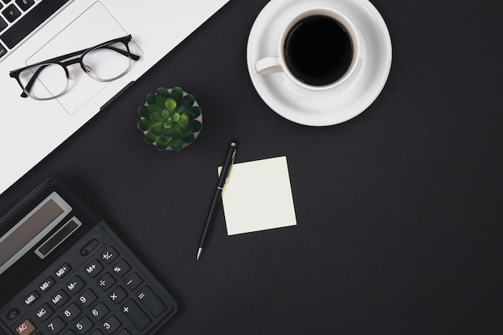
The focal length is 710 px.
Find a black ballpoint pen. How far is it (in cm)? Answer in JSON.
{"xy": [218, 191], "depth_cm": 79.4}
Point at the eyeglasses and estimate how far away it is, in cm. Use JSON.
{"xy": [88, 60], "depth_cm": 78.3}
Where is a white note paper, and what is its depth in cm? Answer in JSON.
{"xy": [258, 196], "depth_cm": 79.9}
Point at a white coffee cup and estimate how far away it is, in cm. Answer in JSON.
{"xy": [319, 40], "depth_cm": 75.0}
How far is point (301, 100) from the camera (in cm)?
76.9
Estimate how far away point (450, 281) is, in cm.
79.7
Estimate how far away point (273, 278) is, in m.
0.801
